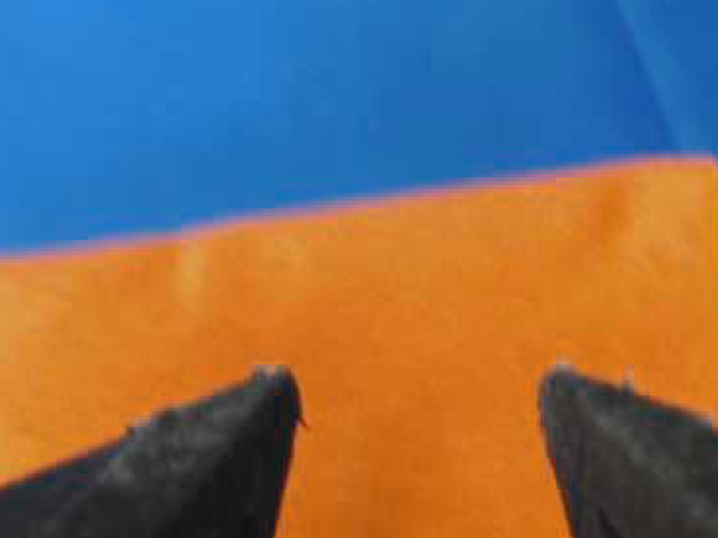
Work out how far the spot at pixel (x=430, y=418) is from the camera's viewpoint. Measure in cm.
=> 35 cm
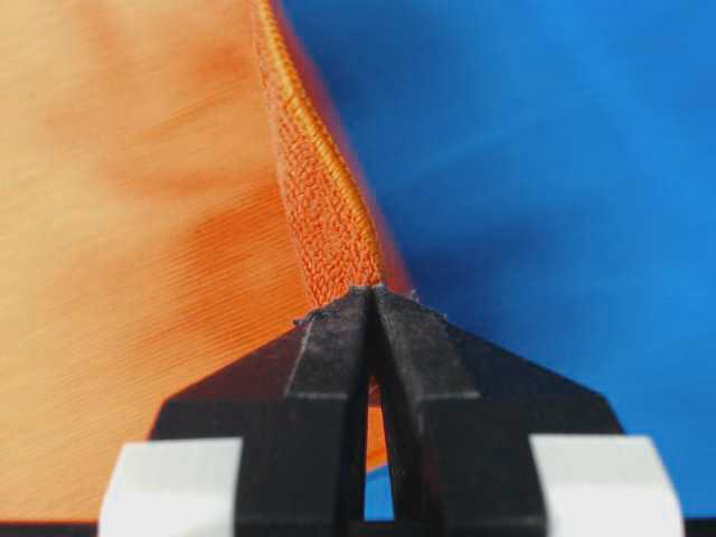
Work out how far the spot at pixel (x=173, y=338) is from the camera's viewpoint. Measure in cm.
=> 25 cm
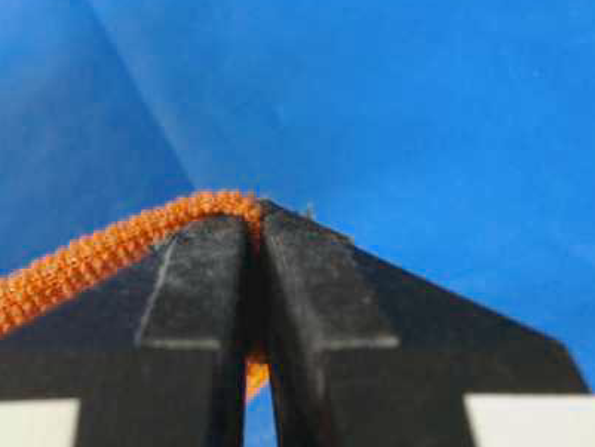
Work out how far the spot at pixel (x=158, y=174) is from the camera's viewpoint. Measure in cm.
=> 34 cm
